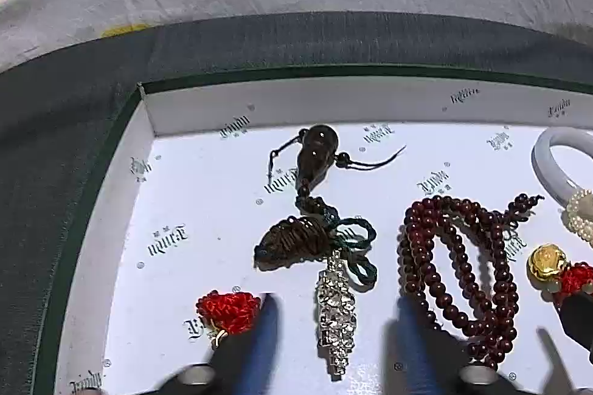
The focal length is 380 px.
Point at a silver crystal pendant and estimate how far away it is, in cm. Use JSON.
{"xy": [333, 295], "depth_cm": 13.0}
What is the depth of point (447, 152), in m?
0.188
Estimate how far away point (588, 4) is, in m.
0.340
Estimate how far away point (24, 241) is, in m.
0.140
